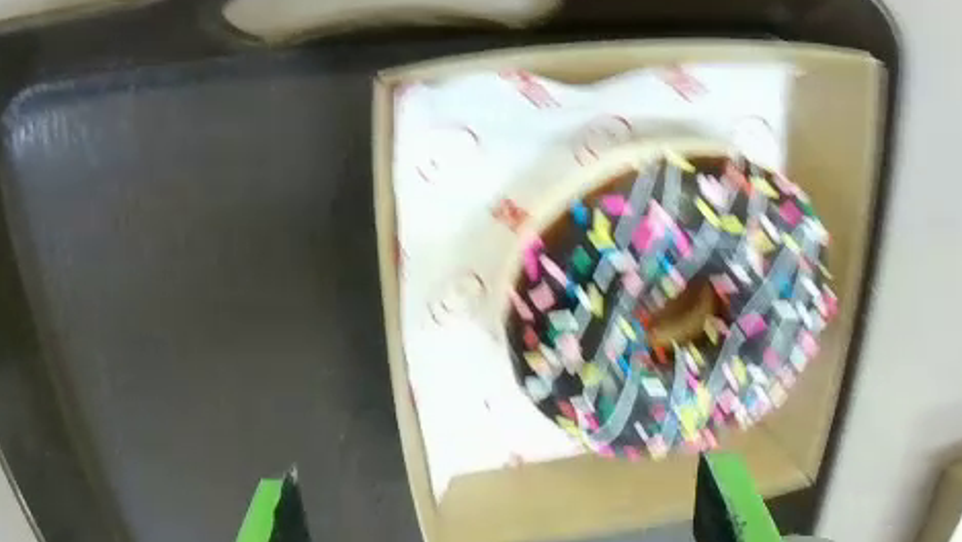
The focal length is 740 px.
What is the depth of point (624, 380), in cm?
19.4
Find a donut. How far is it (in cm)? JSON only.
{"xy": [671, 304], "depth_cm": 18.9}
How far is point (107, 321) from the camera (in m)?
0.206
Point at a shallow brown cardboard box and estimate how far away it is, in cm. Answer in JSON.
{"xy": [577, 497], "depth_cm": 22.9}
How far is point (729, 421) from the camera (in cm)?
20.7
